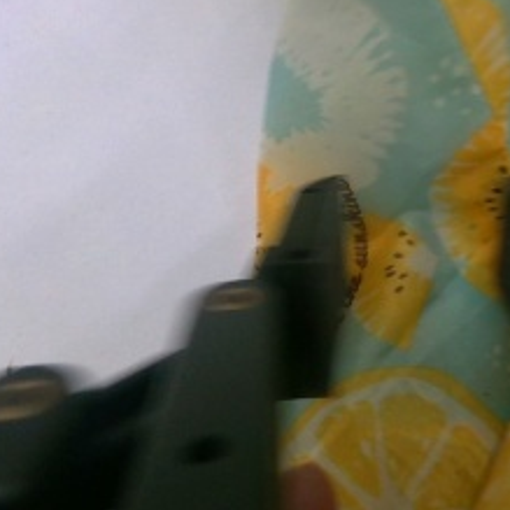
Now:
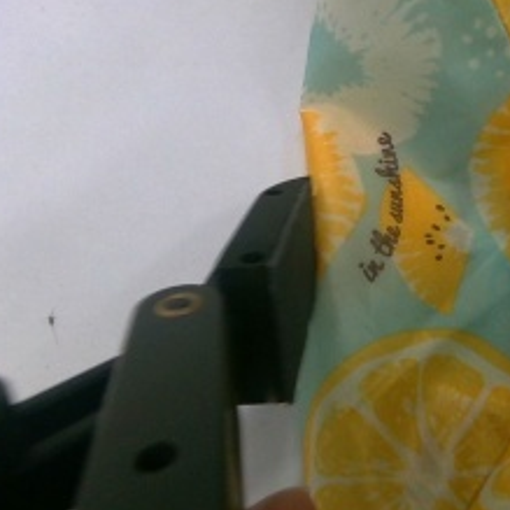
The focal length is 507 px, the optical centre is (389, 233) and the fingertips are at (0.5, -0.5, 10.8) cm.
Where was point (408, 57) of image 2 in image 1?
[372, 96]
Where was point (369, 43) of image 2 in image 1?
[330, 80]
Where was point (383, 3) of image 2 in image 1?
[347, 40]
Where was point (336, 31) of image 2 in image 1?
[296, 67]
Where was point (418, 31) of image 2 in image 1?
[383, 69]
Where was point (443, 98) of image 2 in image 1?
[407, 140]
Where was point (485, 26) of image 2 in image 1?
[452, 65]
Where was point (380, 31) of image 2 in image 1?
[343, 68]
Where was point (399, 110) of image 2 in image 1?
[359, 155]
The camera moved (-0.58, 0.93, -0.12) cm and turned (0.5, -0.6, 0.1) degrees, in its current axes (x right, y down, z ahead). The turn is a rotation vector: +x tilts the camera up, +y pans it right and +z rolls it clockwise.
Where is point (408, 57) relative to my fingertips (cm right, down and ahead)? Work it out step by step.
Match in image 1: (372, 96)
Lens distortion: small
With the camera's turn undone = (372, 96) rotated by (-0.5, 0.6, -0.1) degrees = (377, 101)
Parallax in y = 101 - 57 = 44 px
Pixels from centre = 101 - 233 = -132 px
Depth = (focal length * move down - pixels from centre * move ahead) / parallax = (507 * 0.93 - (-132) * (-0.12)) / 44 = (471.51 - 15.84) / 44 = 455.67 / 44 = 10.4 cm
Right of the camera = (x - centre x) * depth / focal length = (408 - 389) * 10.4 / 507 = 0.4 cm
Down from the camera = (y - centre y) * depth / focal length = (57 - 233) * 10.4 / 507 = -3.6 cm
Offset = (right, down, depth) - fingertips = (0.4, -3.6, 10.4) - (0.5, -0.5, 10.8) = (-0.1, -3.1, -0.4) cm
Between the fingers? no
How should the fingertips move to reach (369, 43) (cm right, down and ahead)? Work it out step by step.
Match in image 1: (330, 80)
Lens distortion: small
With the camera's turn undone = (330, 80) rotated by (-0.5, 0.6, -0.1) degrees = (335, 85)
Parallax in y = 85 - 43 = 42 px
Pixels from centre = 85 - 233 = -148 px
Depth = (focal length * move down - pixels from centre * move ahead) / parallax = (507 * 0.93 - (-148) * (-0.12)) / 42 = (471.51 - 17.76) / 42 = 453.75 / 42 = 10.8 cm
Right of the camera = (x - centre x) * depth / focal length = (369 - 389) * 10.8 / 507 = -0.4 cm
Down from the camera = (y - centre y) * depth / focal length = (43 - 233) * 10.8 / 507 = -4.0 cm
Offset = (right, down, depth) - fingertips = (-0.4, -4.0, 10.8) - (0.5, -0.5, 10.8) = (-0.9, -3.5, 0.0) cm
Between the fingers? no
